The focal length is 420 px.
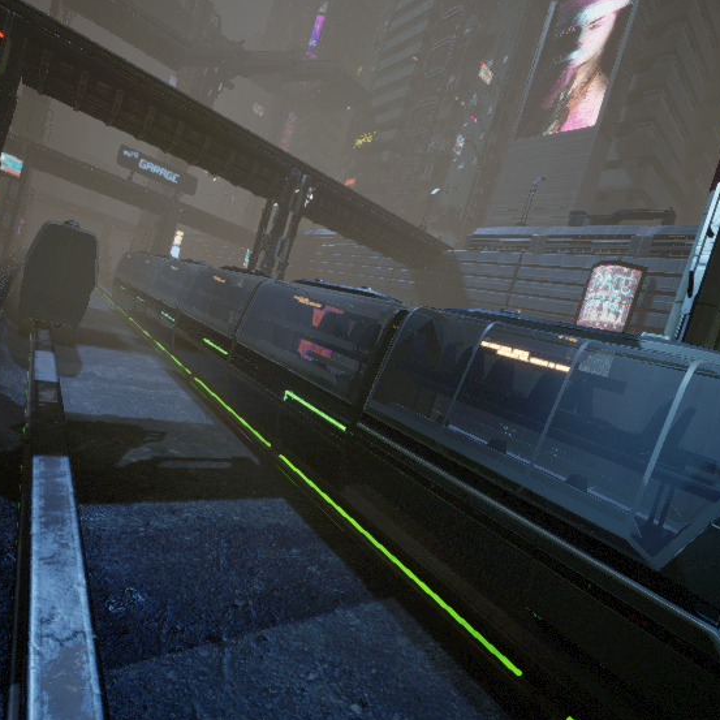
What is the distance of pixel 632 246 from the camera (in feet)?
74.3

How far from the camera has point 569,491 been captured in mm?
6385

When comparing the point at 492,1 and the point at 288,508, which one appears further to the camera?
the point at 492,1

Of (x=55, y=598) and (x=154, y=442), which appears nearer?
(x=55, y=598)

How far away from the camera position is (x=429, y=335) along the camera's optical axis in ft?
36.6

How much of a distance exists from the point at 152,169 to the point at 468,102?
37580mm

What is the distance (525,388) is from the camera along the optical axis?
25.3 m

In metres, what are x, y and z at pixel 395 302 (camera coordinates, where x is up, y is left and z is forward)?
(1.59, -0.96, 11.38)

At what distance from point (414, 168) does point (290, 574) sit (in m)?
53.6

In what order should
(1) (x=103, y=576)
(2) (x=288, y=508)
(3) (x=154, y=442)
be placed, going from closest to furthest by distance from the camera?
1. (1) (x=103, y=576)
2. (2) (x=288, y=508)
3. (3) (x=154, y=442)

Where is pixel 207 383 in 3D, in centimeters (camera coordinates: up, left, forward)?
(-112, 751, 2060)

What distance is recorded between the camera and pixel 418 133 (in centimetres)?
5384

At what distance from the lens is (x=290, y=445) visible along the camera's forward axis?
1241 centimetres

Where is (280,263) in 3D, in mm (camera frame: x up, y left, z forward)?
(5911, 4851, 25289)

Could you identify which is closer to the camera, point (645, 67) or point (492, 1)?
point (645, 67)

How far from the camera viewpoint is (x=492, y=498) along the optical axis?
7050 millimetres

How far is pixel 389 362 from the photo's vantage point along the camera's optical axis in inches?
415

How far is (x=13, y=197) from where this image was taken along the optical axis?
1552 inches

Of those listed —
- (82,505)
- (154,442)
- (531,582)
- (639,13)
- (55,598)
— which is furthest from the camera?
(639,13)

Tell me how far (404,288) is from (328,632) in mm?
30154

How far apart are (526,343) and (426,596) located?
67.3 feet

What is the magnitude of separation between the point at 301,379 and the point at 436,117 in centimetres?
5255

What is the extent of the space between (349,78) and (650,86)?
40.1 metres
